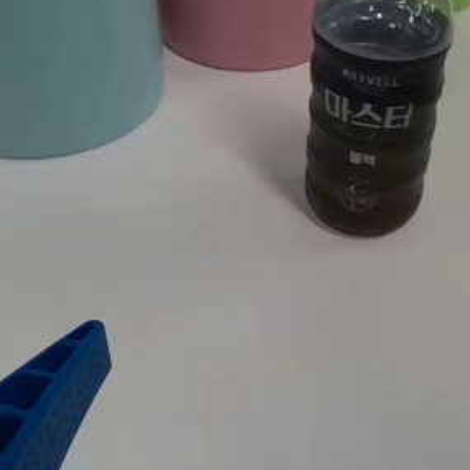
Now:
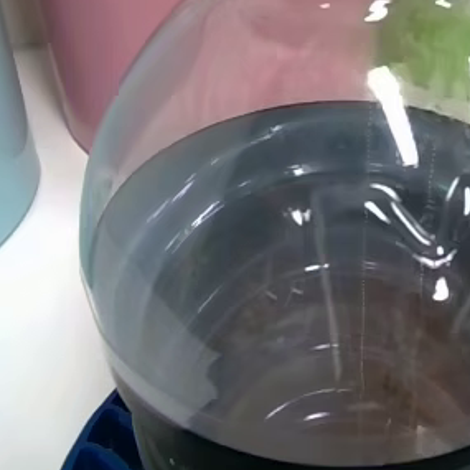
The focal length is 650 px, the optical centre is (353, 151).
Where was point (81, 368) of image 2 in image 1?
[225, 148]
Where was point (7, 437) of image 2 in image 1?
[203, 173]
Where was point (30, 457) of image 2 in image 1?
[217, 179]
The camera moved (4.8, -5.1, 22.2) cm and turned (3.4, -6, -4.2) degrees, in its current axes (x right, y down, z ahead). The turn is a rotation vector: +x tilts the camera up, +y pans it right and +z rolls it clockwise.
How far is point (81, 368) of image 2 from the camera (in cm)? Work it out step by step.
Same point in image 1: (225, 148)
Lens distortion: small
With the camera's turn undone = (225, 148) rotated by (-3.4, 6, 4.2) degrees = (294, 180)
Shift in x = 294 - 81 = 213 px
Pixels from centre = 294 - 353 = -59 px
Depth = (focal length * move right - pixels from centre * move ahead) / shift = (650 * 4.8 - (-59) * 22.2) / 213 = (3120 - (-1309.8)) / 213 = 4429.8 / 213 = 20.8 cm
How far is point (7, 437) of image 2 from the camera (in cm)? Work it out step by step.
Same point in image 1: (203, 173)
Lens distortion: small
With the camera's turn undone = (203, 173) rotated by (-3.4, 6, 4.2) degrees = (270, 203)
Shift in x = 270 - 7 = 263 px
Pixels from centre = 270 - 353 = -83 px
Depth = (focal length * move right - pixels from centre * move ahead) / shift = (650 * 4.8 - (-83) * 22.2) / 263 = (3120 - (-1842.6)) / 263 = 4962.6 / 263 = 18.9 cm
